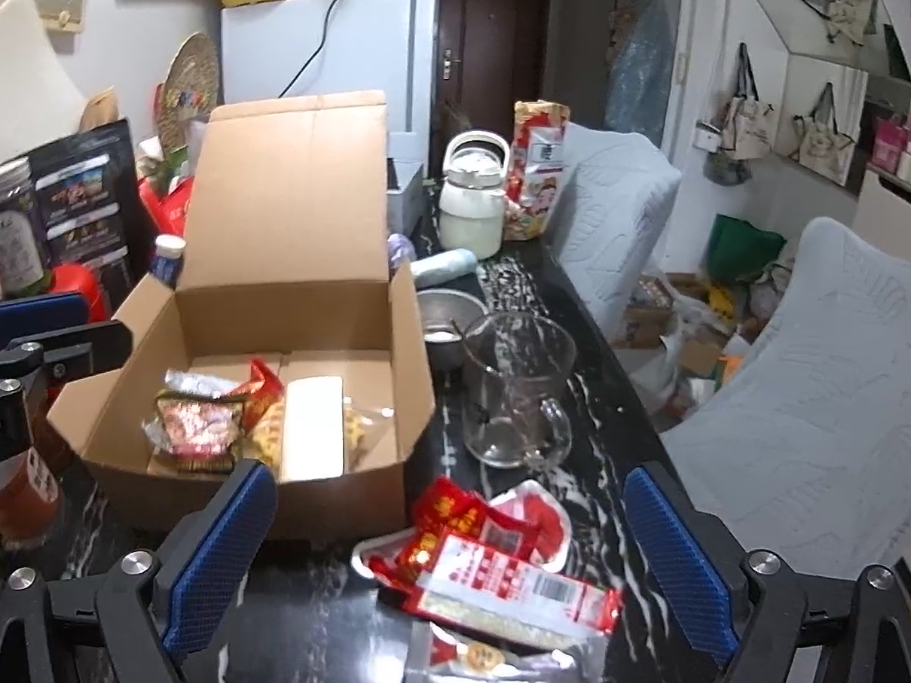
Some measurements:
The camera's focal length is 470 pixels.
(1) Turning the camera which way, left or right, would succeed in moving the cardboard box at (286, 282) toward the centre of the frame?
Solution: left
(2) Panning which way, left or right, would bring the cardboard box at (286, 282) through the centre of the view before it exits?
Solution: left
